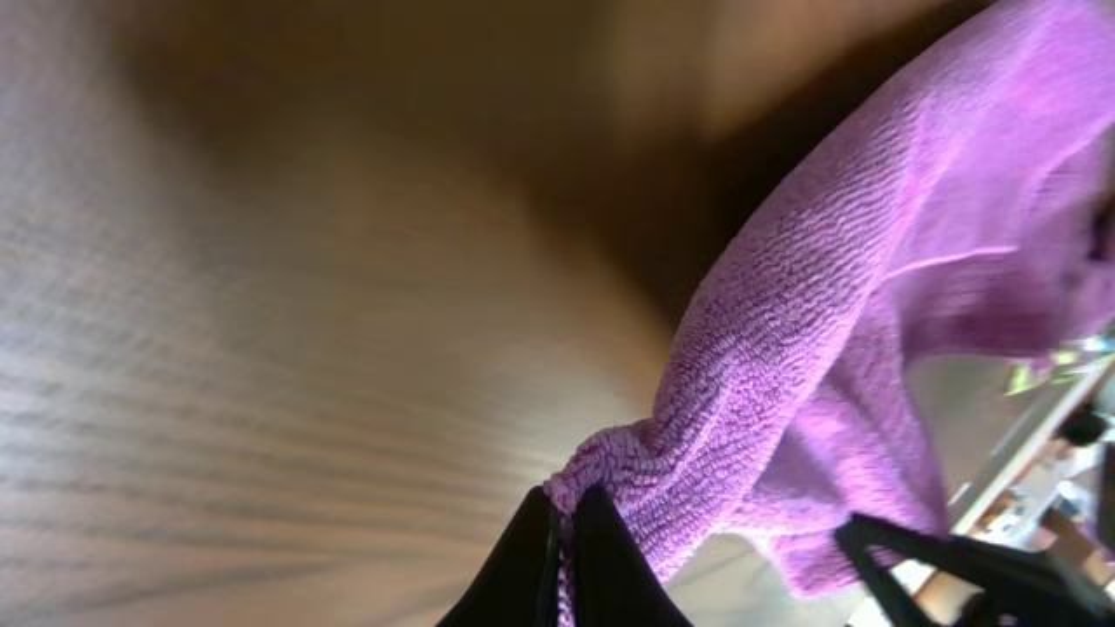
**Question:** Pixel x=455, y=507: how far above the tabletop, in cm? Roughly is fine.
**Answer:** Its height is 0 centimeters.

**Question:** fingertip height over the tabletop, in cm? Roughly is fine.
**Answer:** I'd estimate 6 centimeters.

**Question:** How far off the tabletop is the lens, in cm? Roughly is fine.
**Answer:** It's 11 centimeters up.

